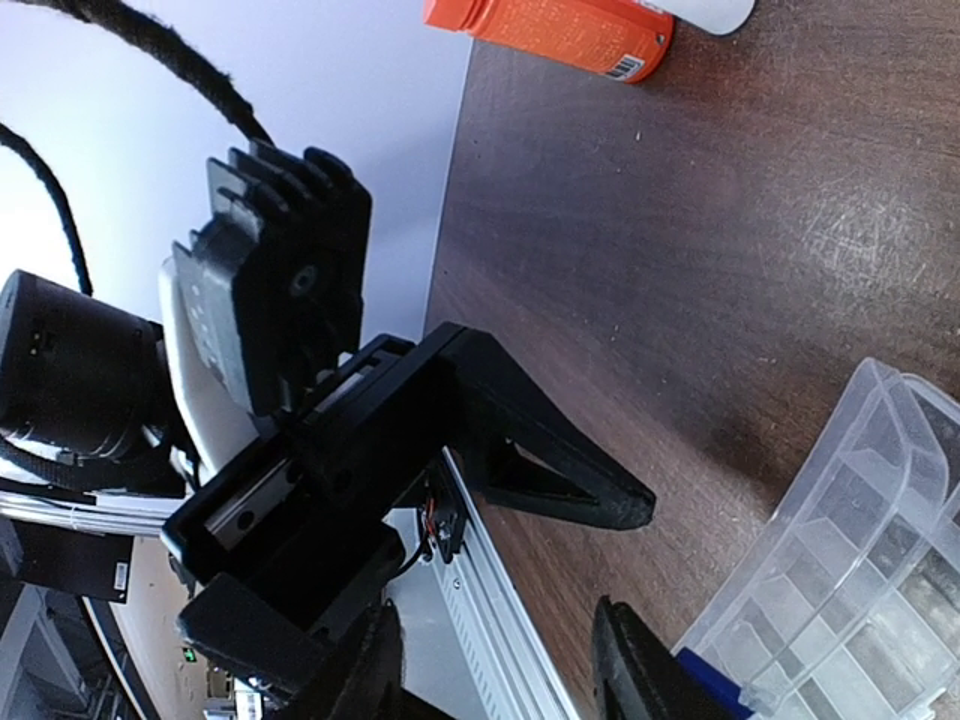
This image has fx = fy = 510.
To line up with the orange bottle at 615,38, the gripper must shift right.
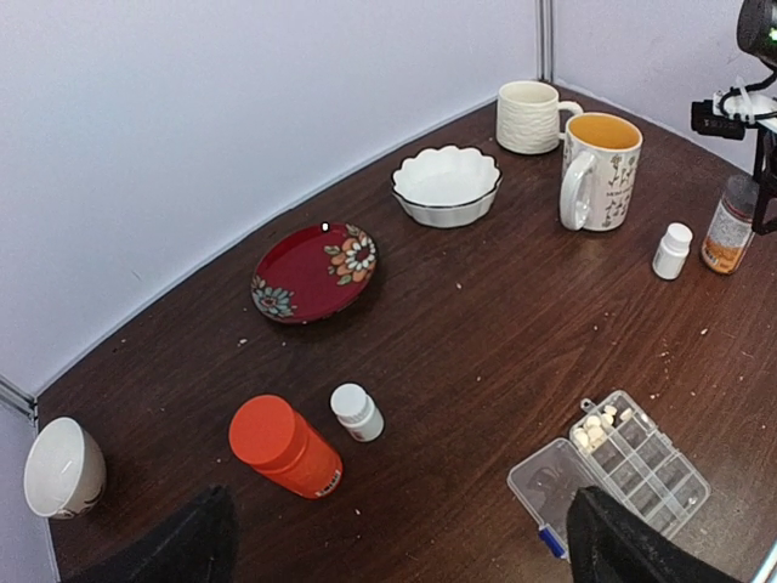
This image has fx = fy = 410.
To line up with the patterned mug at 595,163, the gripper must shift right.
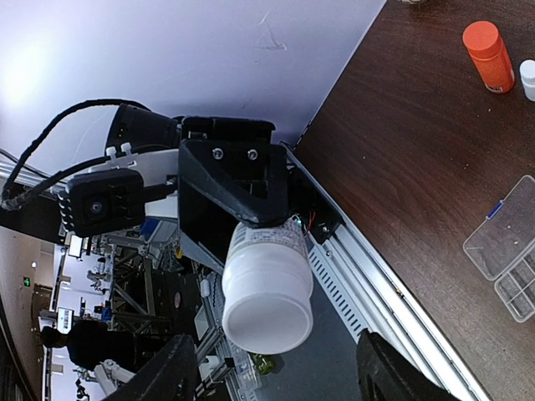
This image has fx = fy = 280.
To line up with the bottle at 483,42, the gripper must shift right.
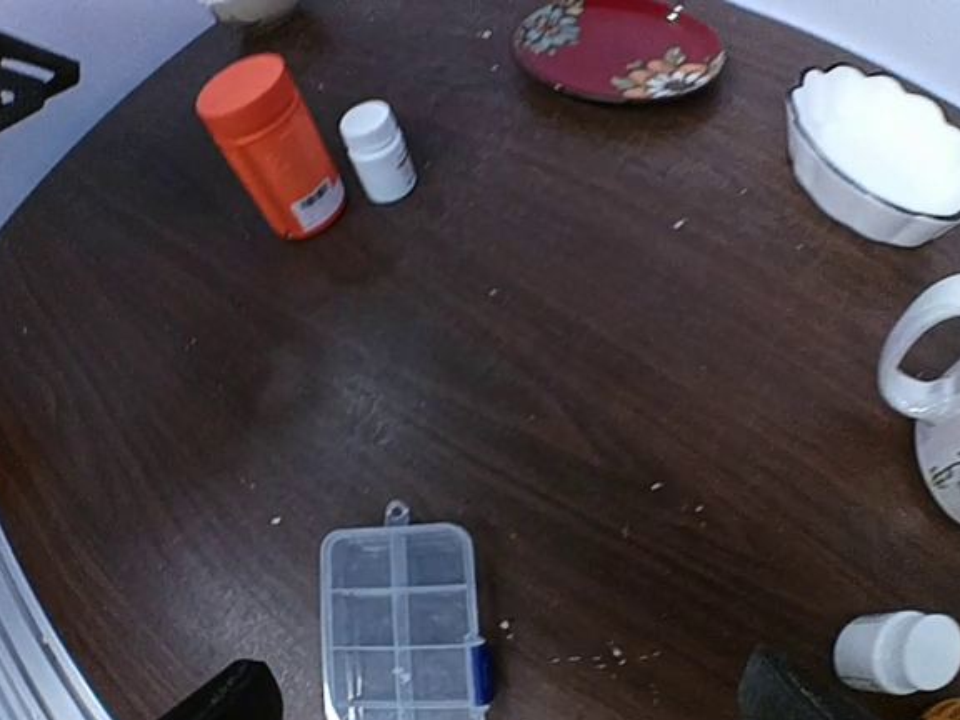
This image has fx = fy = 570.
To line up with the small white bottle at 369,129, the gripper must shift left.
